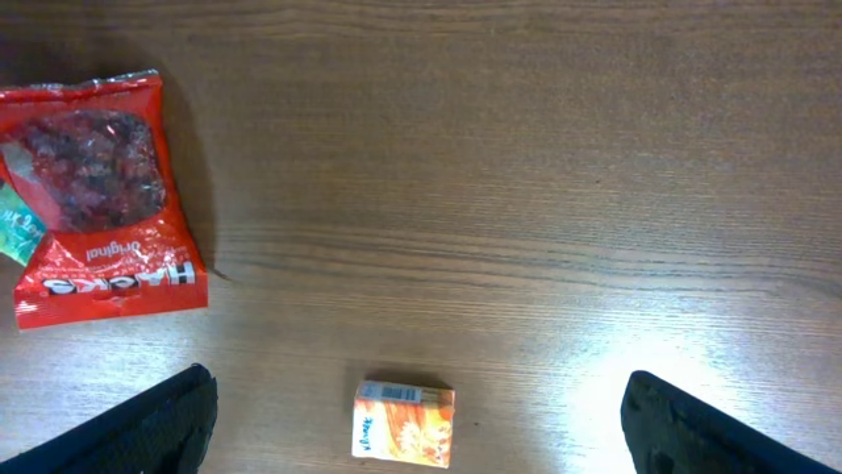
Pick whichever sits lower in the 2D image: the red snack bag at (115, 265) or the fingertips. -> The fingertips
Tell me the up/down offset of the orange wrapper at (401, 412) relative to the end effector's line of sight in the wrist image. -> Down 17.3 centimetres
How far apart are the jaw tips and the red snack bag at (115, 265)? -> 28.0 centimetres
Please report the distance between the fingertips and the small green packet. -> 34.7 centimetres
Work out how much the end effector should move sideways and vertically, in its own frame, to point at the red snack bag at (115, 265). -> Left 20.5 centimetres, down 6.6 centimetres
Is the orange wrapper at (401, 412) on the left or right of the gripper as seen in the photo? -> Left
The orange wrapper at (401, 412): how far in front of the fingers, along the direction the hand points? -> 15.5 centimetres
